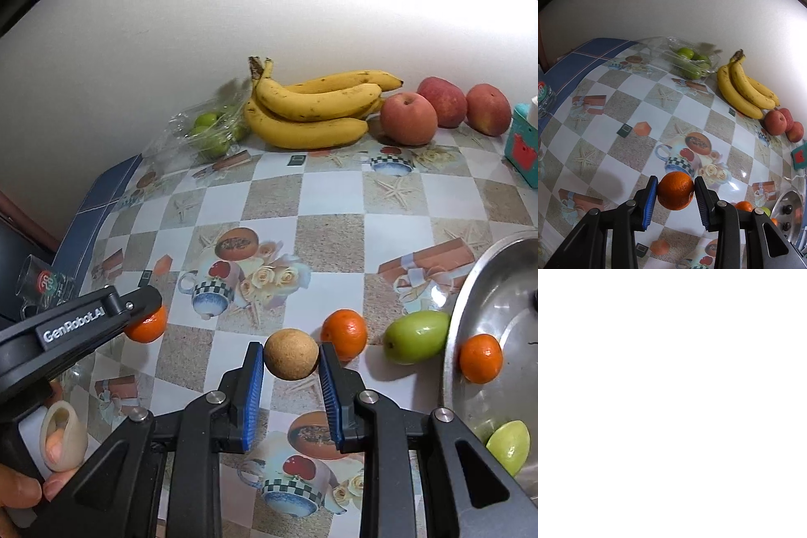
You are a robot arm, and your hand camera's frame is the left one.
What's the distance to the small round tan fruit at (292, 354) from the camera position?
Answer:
4.2 in or so.
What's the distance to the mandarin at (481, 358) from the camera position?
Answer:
4.6 in or so.
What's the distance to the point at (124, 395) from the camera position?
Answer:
9.3 in or so.
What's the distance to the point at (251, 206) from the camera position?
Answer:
11.2 in or so.
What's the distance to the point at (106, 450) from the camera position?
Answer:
1.9 in or so.
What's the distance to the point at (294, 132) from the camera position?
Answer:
11.2 in or so.
